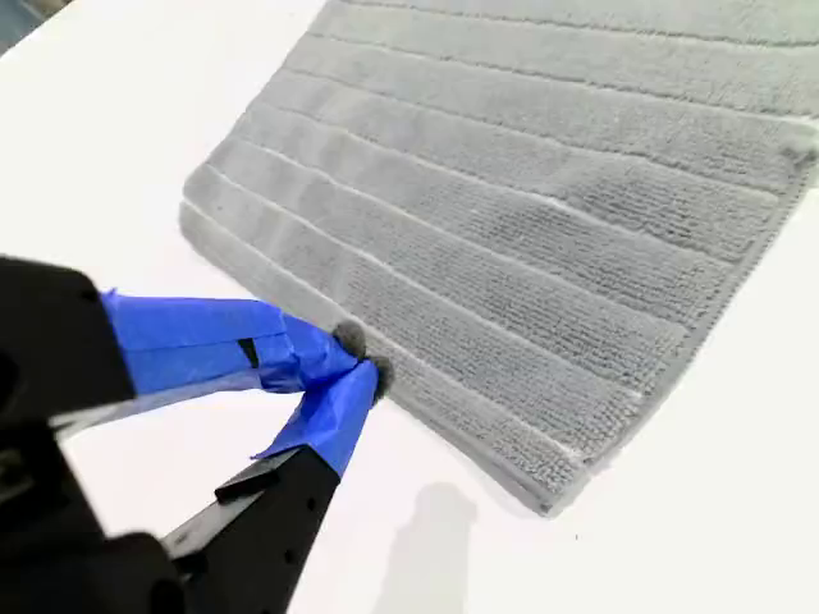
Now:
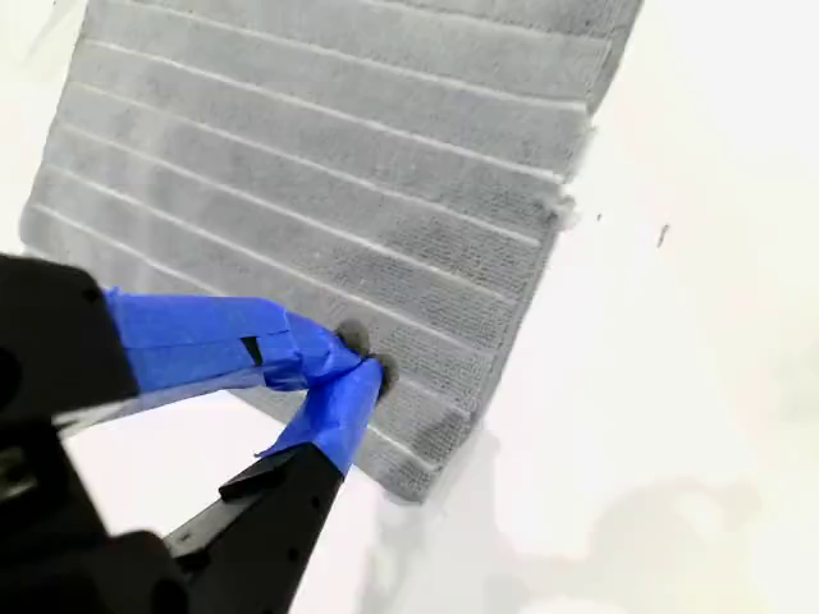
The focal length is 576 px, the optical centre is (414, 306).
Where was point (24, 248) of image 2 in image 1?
[184, 207]
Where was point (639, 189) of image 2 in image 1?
out of view
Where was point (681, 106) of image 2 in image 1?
out of view
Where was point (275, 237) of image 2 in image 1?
[433, 193]
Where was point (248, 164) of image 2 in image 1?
[426, 127]
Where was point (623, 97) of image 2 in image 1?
out of view
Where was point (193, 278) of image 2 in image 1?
[333, 232]
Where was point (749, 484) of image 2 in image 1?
out of view
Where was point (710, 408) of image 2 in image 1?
out of view
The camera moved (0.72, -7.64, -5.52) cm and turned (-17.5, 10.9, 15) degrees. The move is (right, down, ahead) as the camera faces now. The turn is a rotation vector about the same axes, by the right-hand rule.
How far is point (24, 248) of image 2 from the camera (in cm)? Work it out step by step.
In image 1: (184, 207)
Lens distortion: small
Corrected for the turn = (184, 207) rotated by (17.5, -10.9, -15) degrees = (-34, 85)
Shift in y = 85 - 248 = -163 px
Pixels from centre = 85 - 306 = -221 px
Depth = (focal length * move down - pixels from centre * move ahead) / shift = (576 * (-7.64) - (-221) * (-5.52)) / (-163) = (-4400.64 - 1219.92) / (-163) = -5620.56 / (-163) = 34.5 cm
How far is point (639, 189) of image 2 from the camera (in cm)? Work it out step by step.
In image 1: out of view, so can't triangulate
Depth ≈ 19.6 cm
